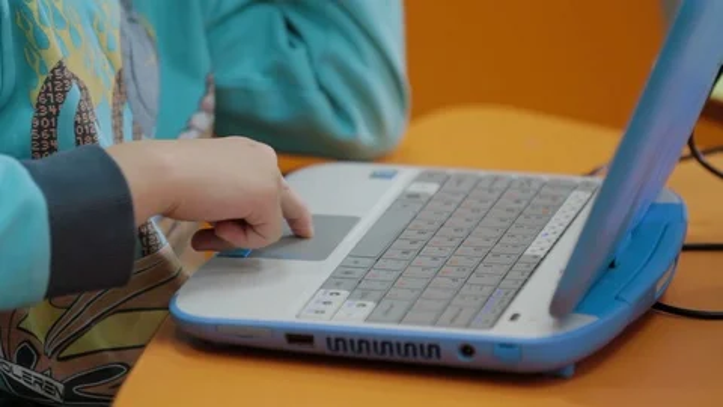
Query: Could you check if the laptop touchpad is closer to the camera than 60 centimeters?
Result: No.
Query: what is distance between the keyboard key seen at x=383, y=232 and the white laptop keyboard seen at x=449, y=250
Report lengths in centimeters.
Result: Approx. 4.8 centimeters.
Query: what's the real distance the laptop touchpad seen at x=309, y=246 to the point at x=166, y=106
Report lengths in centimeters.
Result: Approx. 27.6 centimeters.
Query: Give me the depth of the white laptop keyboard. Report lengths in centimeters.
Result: Approx. 92.1 centimeters.
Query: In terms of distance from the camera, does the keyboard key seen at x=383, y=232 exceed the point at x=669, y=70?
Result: Yes.
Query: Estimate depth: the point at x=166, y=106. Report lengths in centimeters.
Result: Approx. 118.4 centimeters.
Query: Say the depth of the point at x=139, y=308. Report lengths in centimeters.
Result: Approx. 99.6 centimeters.
